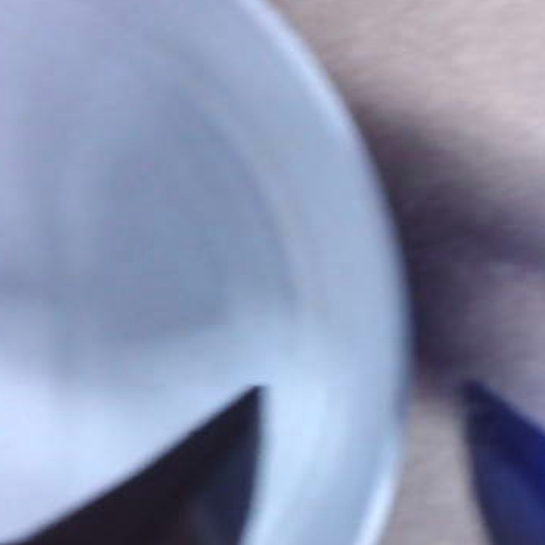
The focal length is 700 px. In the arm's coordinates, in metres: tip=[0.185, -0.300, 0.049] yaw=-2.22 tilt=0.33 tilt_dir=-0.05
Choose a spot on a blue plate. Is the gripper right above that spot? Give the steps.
Blue plate: pixel (59, 201)
Where the gripper would land: (401, 377)
Gap right in the image ≈ -0.079 m
Gap up in the image ≈ 0.040 m
Image right, in the arm's axes = (cos(yaw), sin(yaw)) = (cos(-2.22), sin(-2.22)) = (-0.605, -0.797)
Image up, in the arm's axes = (-sin(yaw), cos(yaw)) = (0.797, -0.605)
Move = gap right * image right + gap up * image up = -0.079 * (-0.605, -0.797) + 0.040 * (0.797, -0.605) = (0.080, 0.039) m
New position = tip + move = (0.185, -0.300) + (0.080, 0.039) = (0.265, -0.261) m
Length of the move = sqrt(0.080^2 + 0.039^2) = 0.089 m
Lined up (within 0.02 m)? 0.089 >= 0.02, so no
